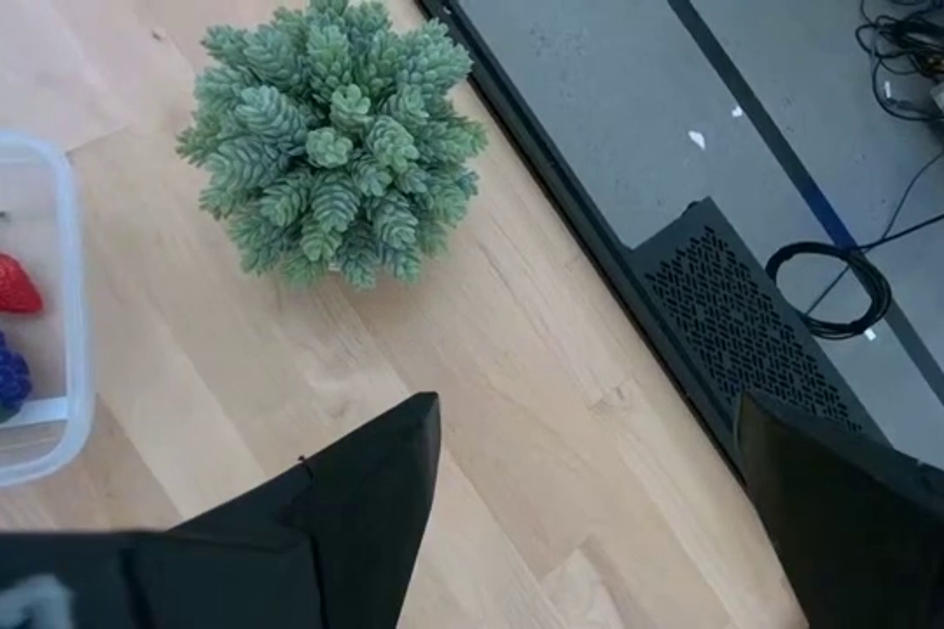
<question>To tow the pale-green spiky ball located at <329, 140> farther from the red berry located at <2, 283>, which way should the robot drag it, left or right?</question>
<answer>right</answer>
<question>If a robot mixed up left and right and fetched what it thought was the right one of the pale-green spiky ball located at <329, 140> and the red berry located at <2, 283> in this image, which would it bring, the pale-green spiky ball located at <329, 140> or the red berry located at <2, 283>?</question>
<answer>the red berry</answer>
